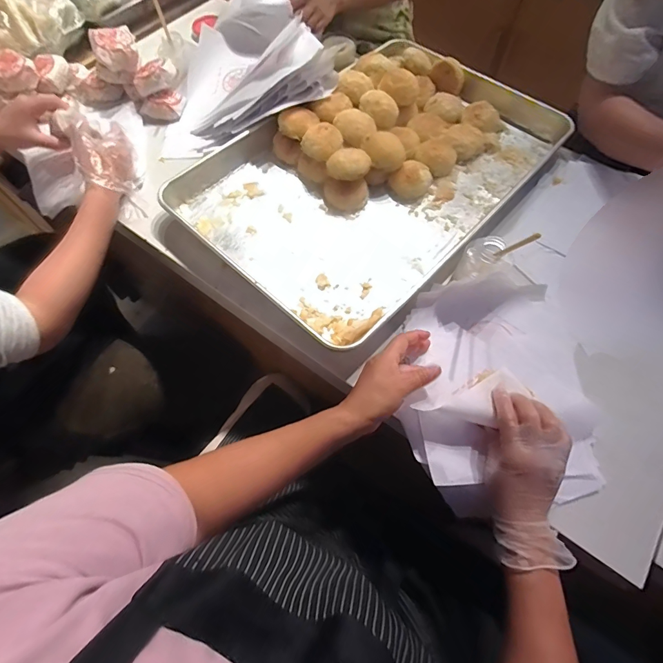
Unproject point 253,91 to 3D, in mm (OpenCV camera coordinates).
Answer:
(-129, -395, 636)

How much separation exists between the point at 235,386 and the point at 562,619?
0.60 m

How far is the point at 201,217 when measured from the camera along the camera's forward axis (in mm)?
609

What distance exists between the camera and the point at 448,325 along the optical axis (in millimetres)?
531

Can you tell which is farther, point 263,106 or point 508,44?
point 508,44

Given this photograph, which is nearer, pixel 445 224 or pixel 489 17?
pixel 445 224

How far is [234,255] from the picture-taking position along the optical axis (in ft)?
1.91

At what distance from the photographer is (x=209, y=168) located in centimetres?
62.7

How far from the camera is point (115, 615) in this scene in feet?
0.69

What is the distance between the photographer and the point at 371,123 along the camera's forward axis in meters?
0.62

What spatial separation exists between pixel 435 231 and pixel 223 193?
0.35m

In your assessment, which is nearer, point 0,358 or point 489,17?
point 0,358

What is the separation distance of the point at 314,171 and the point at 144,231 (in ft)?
0.95

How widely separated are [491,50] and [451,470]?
153.7cm

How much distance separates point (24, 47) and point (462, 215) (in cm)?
87.4

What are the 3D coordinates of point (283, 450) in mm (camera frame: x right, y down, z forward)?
(-50, 125, 405)

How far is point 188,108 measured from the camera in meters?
0.73

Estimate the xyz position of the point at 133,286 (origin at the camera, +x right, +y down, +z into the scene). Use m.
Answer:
(-0.642, -0.145, 1.250)

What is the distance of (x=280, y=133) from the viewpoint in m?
0.65

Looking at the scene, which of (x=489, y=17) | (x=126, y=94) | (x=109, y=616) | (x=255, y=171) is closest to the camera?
(x=109, y=616)

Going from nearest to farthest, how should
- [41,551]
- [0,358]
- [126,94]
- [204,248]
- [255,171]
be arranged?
1. [41,551]
2. [0,358]
3. [204,248]
4. [255,171]
5. [126,94]

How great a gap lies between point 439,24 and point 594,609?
1816mm

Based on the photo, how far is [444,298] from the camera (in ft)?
1.71
